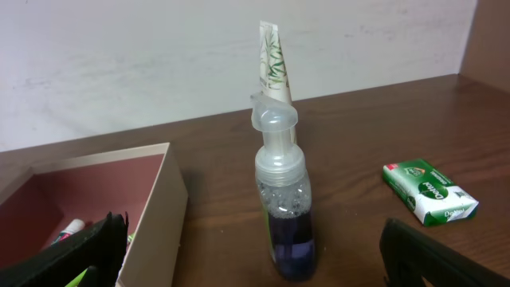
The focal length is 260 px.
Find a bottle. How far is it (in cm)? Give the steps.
Location: (280, 168)
Edge pixels: (259, 191), (309, 181)
Apparent span = sqrt((309 - 259)^2 + (191 - 181)^2) = 51 px
Actual span: about 4.1 cm
Depth = focal length * actual span / apparent span = 260 * 4.1 / 51 = 20.9 cm
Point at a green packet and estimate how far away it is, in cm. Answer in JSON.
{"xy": [438, 202], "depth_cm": 27.3}
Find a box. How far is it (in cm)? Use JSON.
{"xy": [123, 180], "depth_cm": 35.1}
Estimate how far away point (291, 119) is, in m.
0.18
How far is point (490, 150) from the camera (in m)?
0.38
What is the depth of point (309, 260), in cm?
23.7
